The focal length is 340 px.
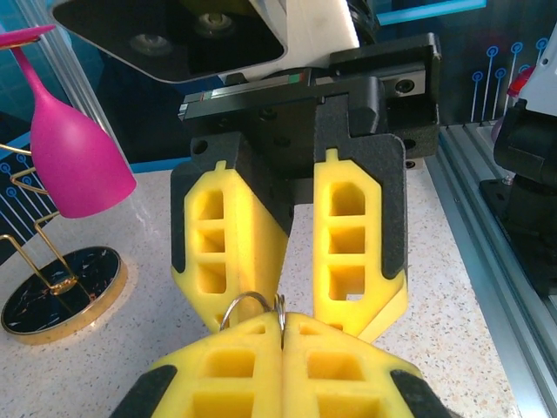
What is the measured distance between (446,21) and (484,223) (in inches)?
13.79

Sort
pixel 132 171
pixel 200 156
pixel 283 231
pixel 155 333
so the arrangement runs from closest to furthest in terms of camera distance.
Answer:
pixel 200 156 < pixel 283 231 < pixel 155 333 < pixel 132 171

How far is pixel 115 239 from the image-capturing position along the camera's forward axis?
0.560m

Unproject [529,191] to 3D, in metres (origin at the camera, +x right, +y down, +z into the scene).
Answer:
(0.267, -0.018, 0.357)

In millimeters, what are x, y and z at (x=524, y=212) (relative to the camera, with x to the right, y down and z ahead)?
(274, 5, 373)

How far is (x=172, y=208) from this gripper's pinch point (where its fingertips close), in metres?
0.057

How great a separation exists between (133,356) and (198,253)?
320 mm

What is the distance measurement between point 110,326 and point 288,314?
0.397 m

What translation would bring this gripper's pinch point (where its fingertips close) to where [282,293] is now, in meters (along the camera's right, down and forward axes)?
(0.003, 0.065, 0.303)

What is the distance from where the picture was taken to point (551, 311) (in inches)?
12.41

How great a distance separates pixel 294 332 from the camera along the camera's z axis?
78 millimetres

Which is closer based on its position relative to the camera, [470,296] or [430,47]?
[430,47]

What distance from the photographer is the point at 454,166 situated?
53.7 cm

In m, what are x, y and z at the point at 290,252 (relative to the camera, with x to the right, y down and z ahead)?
(0.016, 0.059, 0.450)

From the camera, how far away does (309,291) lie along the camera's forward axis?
39.1 cm

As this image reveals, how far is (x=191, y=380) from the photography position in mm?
61

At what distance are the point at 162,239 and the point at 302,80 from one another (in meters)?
0.470

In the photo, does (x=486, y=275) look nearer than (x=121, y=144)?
Yes

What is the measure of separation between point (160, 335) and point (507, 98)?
68.7cm

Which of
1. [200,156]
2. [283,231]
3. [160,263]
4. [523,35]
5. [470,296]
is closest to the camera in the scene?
[200,156]

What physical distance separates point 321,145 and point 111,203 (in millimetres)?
311

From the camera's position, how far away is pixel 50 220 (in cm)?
65.6

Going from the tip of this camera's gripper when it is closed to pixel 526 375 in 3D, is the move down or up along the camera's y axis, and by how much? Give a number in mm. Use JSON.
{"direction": "down", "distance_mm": 103}

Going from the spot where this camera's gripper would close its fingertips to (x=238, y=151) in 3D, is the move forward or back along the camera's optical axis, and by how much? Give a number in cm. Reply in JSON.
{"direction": "forward", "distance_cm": 2.3}

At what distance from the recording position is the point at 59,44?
0.665 metres

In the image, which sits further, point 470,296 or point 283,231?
point 470,296

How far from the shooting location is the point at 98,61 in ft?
2.281
